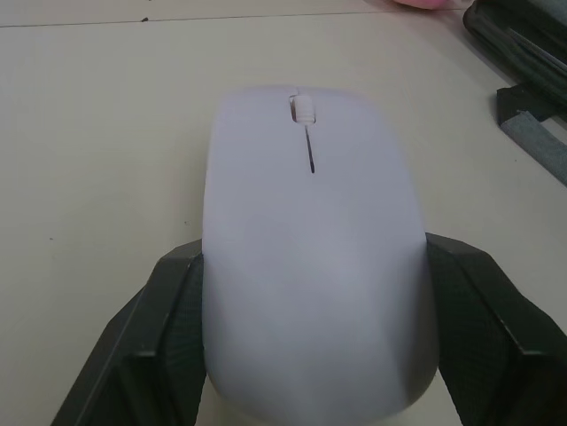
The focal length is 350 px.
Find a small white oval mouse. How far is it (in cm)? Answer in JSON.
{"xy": [320, 326], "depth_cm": 7.5}
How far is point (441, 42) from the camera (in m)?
0.292
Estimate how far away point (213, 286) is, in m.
0.080
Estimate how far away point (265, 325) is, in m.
0.075
